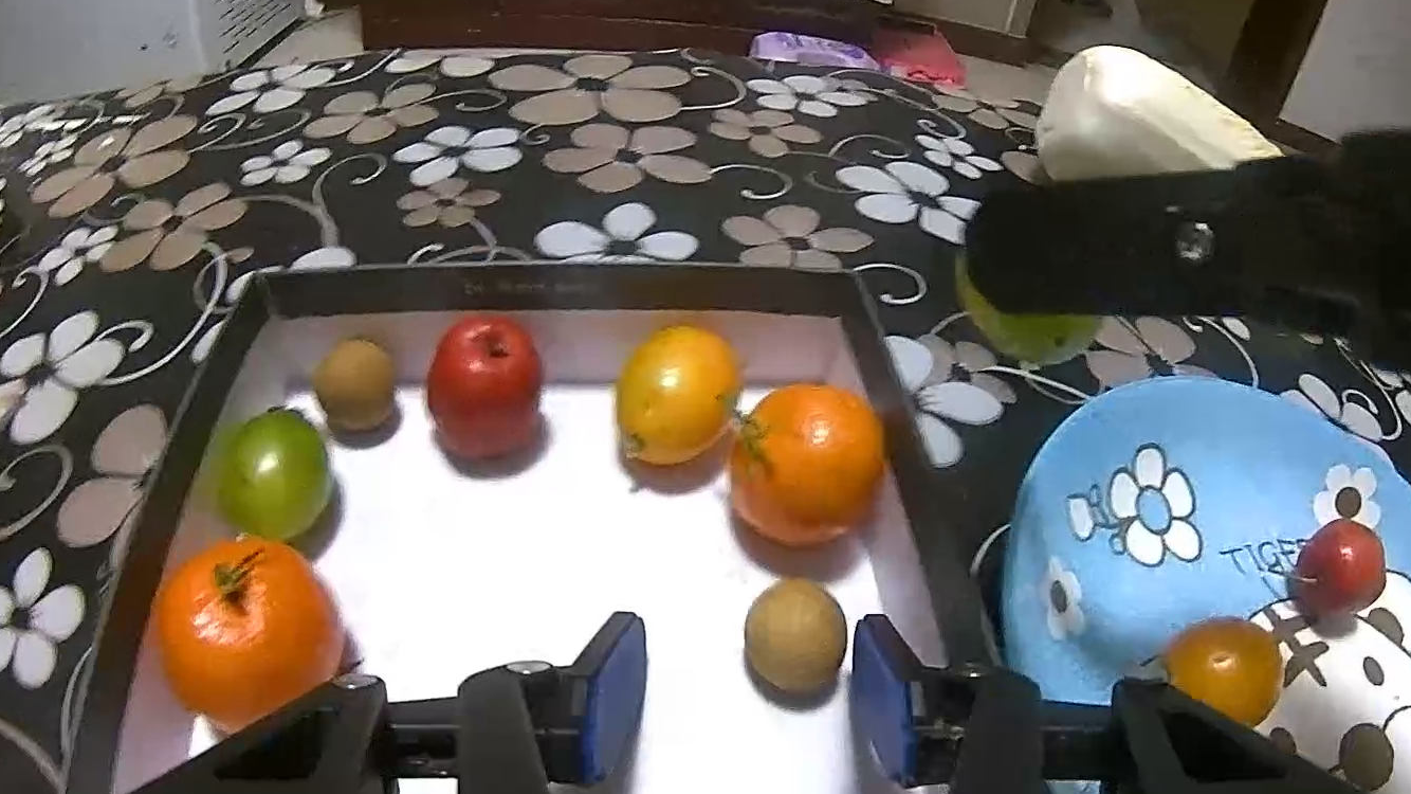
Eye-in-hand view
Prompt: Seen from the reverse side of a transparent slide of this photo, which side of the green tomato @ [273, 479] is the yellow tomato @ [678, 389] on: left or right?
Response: left

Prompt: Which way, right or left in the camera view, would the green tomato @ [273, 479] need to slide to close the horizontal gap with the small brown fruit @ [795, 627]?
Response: right

